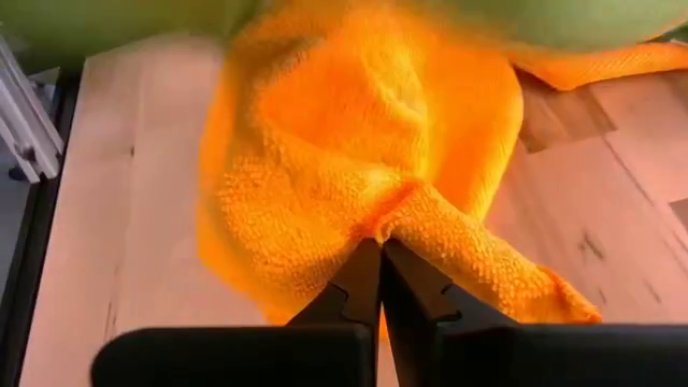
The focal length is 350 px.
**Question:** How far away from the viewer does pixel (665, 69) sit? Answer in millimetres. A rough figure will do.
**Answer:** 171 millimeters or so.

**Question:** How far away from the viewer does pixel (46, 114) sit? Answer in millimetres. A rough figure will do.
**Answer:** 235 millimeters or so.

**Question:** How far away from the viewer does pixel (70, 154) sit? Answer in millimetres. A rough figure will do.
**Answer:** 235 millimeters or so.

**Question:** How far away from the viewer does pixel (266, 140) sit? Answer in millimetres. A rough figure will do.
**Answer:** 124 millimeters or so.

